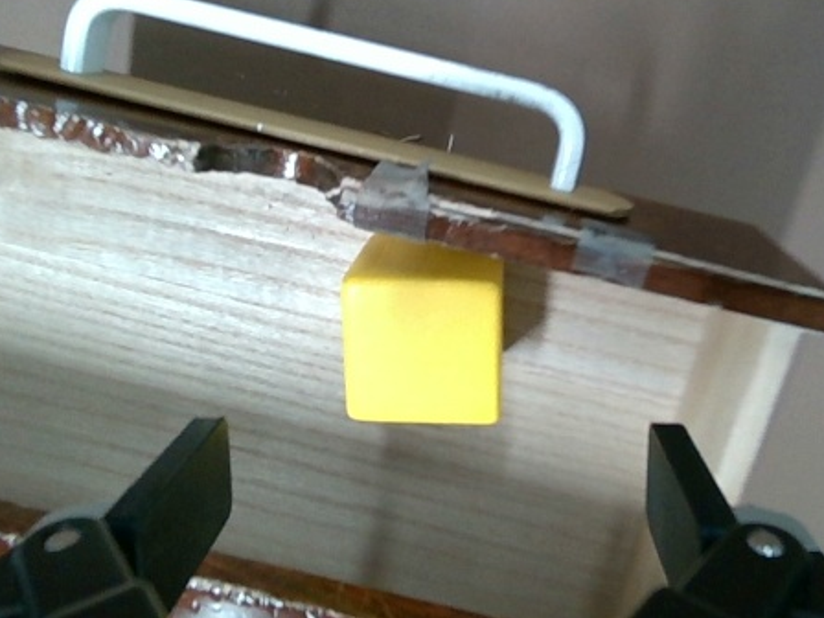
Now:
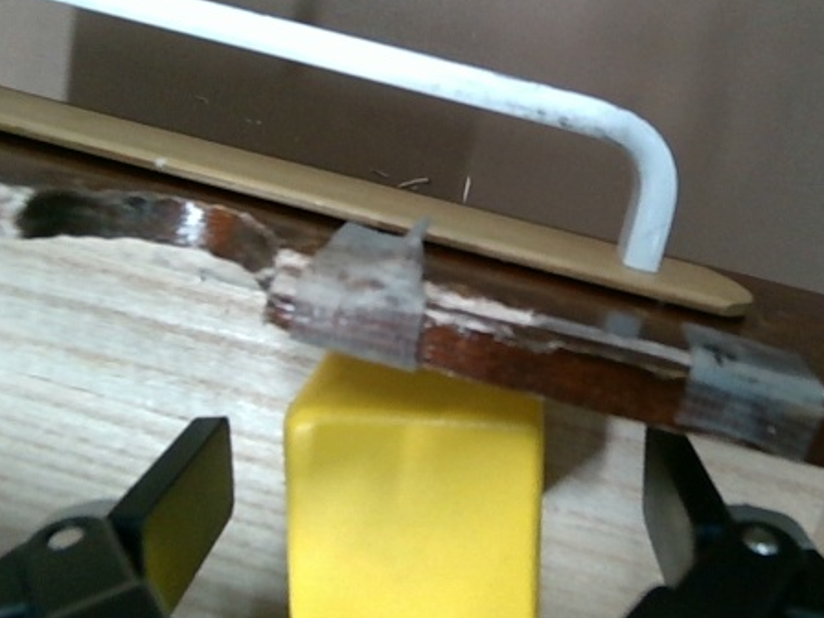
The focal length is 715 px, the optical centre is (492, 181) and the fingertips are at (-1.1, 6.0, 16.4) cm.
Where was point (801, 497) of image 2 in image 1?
[680, 347]
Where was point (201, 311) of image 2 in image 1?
[269, 229]
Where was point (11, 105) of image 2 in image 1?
[155, 90]
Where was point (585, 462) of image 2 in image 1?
[534, 327]
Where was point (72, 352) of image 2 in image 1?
[178, 259]
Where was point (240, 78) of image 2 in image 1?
[275, 64]
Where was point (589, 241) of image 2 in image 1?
[531, 174]
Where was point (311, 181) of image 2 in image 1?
[353, 137]
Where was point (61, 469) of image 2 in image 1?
[170, 342]
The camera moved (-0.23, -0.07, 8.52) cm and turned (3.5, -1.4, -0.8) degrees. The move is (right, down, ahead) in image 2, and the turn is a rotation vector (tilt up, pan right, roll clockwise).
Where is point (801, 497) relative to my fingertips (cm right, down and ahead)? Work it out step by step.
Same point in image 1: (680, 347)
Lens distortion: small
With the camera's turn undone = (680, 347) rotated by (-3.5, 1.4, 0.8) degrees = (699, 398)
Shift in x = 699 - 801 = -102 px
Pixels from centre = 699 - 492 = 207 px
Depth = (focal length * move right - pixels from centre * move ahead) / shift = (715 * (-0.23) - 207 * 8.52) / (-102) = (-164.45 - 1763.64) / (-102) = -1928.09 / (-102) = 18.9 cm
Right of the camera = (x - centre x) * depth / focal length = (801 - 492) * 18.9 / 715 = 8.2 cm
Down from the camera = (y - centre y) * depth / focal length = (497 - 181) * 18.9 / 715 = 8.4 cm
From the fingertips = (right, down, depth) - fingertips = (8.2, 8.4, 18.9) - (-1.1, 6.0, 16.4) = (9.3, 2.4, 2.5) cm
If I closed now, would that point be between the fingertips? no
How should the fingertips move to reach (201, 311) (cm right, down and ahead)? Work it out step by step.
Same point in image 1: (269, 229)
Lens distortion: small
With the camera's turn undone = (269, 229) rotated by (-3.5, 1.4, 0.8) degrees = (286, 270)
Shift in x = 286 - 201 = 85 px
Pixels from centre = 286 - 492 = -206 px
Depth = (focal length * move right - pixels from centre * move ahead) / shift = (715 * (-0.23) - (-206) * 8.52) / 85 = (-164.45 - (-1755.12)) / 85 = 1590.67 / 85 = 18.7 cm
Right of the camera = (x - centre x) * depth / focal length = (201 - 492) * 18.7 / 715 = -7.6 cm
Down from the camera = (y - centre y) * depth / focal length = (311 - 181) * 18.7 / 715 = 3.4 cm
From the fingertips = (right, down, depth) - fingertips = (-7.6, 3.4, 18.7) - (-1.1, 6.0, 16.4) = (-6.5, -2.6, 2.3) cm
If I closed now, would that point be between the fingertips? no
